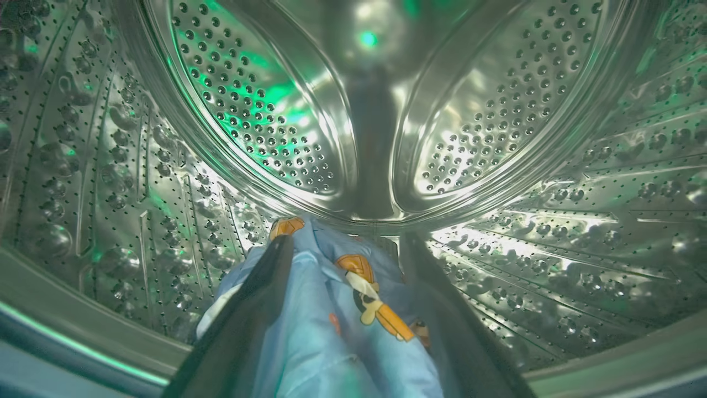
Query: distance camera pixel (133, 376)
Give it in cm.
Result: 12.8 cm
